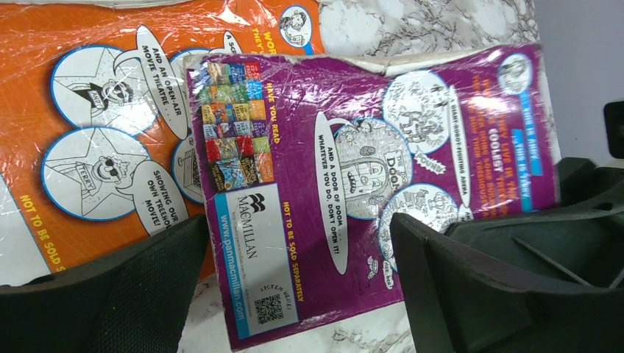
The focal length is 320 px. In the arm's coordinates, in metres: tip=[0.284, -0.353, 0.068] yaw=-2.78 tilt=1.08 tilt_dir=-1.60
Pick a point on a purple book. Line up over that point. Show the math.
Purple book: pixel (410, 137)
Where the gripper would land: (299, 220)
Gap right in the picture ≈ 0.052 m
Gap up in the picture ≈ 0.041 m
Picture right, in the arm's axes = (cos(yaw), sin(yaw)) = (cos(-2.78), sin(-2.78)) = (-0.935, -0.354)
Picture up, in the arm's axes = (-sin(yaw), cos(yaw)) = (0.354, -0.935)
Move = gap right * picture right + gap up * picture up = 0.052 * (-0.935, -0.354) + 0.041 * (0.354, -0.935) = (-0.034, -0.057) m
New position = tip + move = (0.284, -0.353) + (-0.034, -0.057) = (0.250, -0.410) m
Length of the move = sqrt((-0.034)^2 + (-0.057)^2) = 0.066 m
Already lined up (within 0.02 m)? 0.066 >= 0.02, so no
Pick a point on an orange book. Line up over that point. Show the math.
Orange book: pixel (100, 187)
Where the gripper would land: (299, 220)
Gap right in the picture ≈ -0.077 m
Gap up in the picture ≈ 0.014 m
Picture right, in the arm's axes = (cos(yaw), sin(yaw)) = (cos(-2.78), sin(-2.78)) = (-0.935, -0.354)
Picture up, in the arm's axes = (-sin(yaw), cos(yaw)) = (0.354, -0.935)
Move = gap right * picture right + gap up * picture up = -0.077 * (-0.935, -0.354) + 0.014 * (0.354, -0.935) = (0.077, 0.014) m
New position = tip + move = (0.284, -0.353) + (0.077, 0.014) = (0.361, -0.339) m
Length of the move = sqrt(0.077^2 + 0.014^2) = 0.078 m
Already lined up (within 0.02 m)? 0.078 >= 0.02, so no
